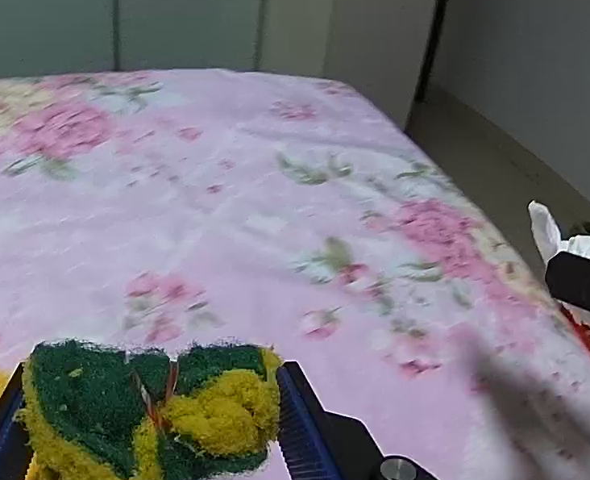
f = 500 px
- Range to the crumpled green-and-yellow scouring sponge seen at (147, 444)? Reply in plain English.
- Seen from the camera, the crumpled green-and-yellow scouring sponge seen at (147, 444) lies at a depth of 8 centimetres.
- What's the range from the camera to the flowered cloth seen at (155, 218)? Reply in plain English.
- From the look of it, the flowered cloth seen at (155, 218) is 30 centimetres from the camera.
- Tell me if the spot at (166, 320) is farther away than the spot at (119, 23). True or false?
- false
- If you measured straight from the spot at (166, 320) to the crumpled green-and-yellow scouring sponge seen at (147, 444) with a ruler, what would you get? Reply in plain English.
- The segment joining the spot at (166, 320) and the crumpled green-and-yellow scouring sponge seen at (147, 444) has a length of 16 centimetres.
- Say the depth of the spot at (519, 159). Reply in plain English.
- The range from the camera to the spot at (519, 159) is 217 centimetres.
